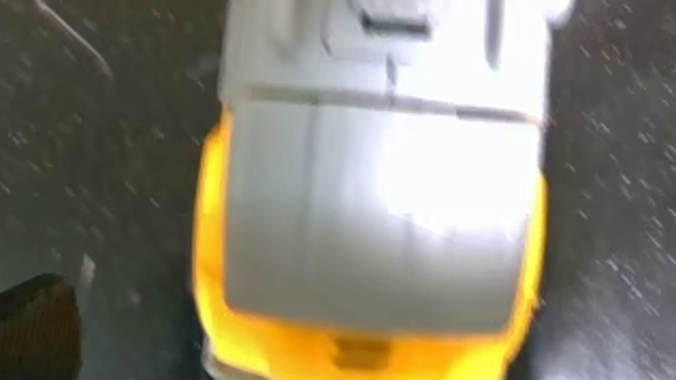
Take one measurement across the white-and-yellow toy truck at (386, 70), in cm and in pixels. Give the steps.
Real size ≈ 4.3 cm
Edge pixels: (223, 56), (548, 84)
Size in pixels = √((548 - 223)² + (84 - 56)²) = 326 px
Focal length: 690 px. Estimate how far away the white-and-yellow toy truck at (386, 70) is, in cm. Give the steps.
Distance from the camera = focal length × real size / size in pixels = 690 × 4.3 / 326 = 9.1 cm
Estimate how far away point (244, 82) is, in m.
0.089
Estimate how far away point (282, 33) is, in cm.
8.6
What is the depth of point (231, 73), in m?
0.092
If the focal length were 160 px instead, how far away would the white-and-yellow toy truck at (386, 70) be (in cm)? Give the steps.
Distance from the camera = focal length × real size / size in pixels = 160 × 4.3 / 326 = 2.1 cm
